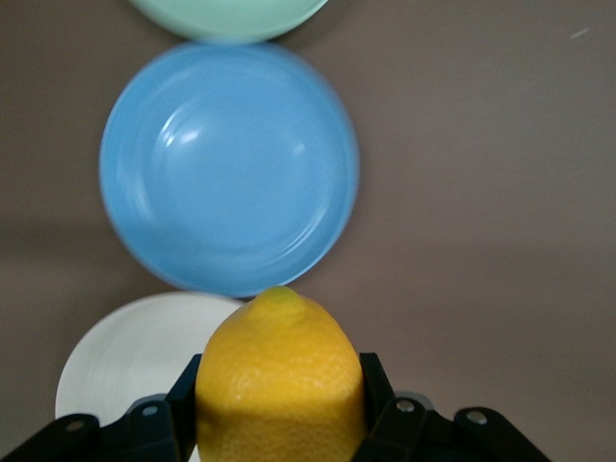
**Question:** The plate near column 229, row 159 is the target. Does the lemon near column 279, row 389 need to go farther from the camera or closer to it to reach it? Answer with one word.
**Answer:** farther

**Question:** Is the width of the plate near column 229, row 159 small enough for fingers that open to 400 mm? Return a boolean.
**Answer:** true

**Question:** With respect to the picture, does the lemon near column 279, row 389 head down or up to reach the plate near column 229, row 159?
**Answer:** up

